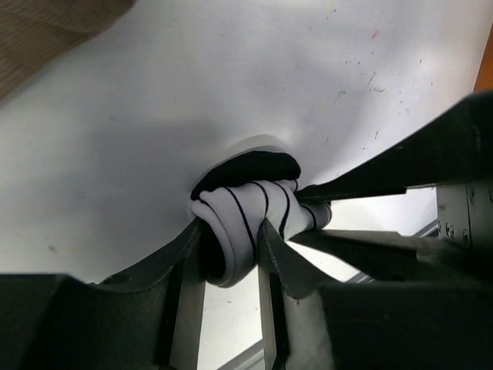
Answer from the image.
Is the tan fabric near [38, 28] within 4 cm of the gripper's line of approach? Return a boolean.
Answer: false
